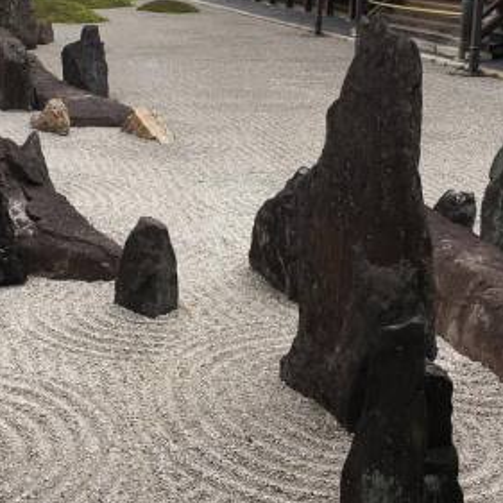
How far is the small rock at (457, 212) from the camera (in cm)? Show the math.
Endpoints: (434, 204), (475, 221)
Real span ≈ 30.3 cm
Apparent span = √((475 - 434)² + (221 - 204)²) = 44 px
Focal length ≈ 880 px
Depth = focal length · real span / apparent span = 880 · 30.3 / 44 = 606.0 cm
